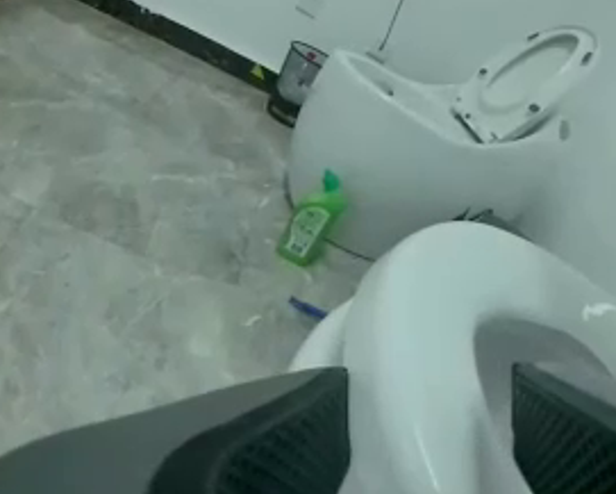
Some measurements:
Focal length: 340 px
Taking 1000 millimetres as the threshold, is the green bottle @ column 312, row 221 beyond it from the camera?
no
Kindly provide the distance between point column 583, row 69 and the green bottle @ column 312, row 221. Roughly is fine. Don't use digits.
seven hundred twenty-two millimetres
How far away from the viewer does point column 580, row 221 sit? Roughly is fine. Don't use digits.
seven hundred ninety-seven millimetres
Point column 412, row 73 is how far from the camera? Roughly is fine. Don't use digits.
one thousand three hundred twenty-seven millimetres
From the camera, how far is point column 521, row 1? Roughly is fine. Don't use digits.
one thousand twenty-four millimetres
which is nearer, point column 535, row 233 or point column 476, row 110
point column 476, row 110
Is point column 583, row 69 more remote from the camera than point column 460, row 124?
no
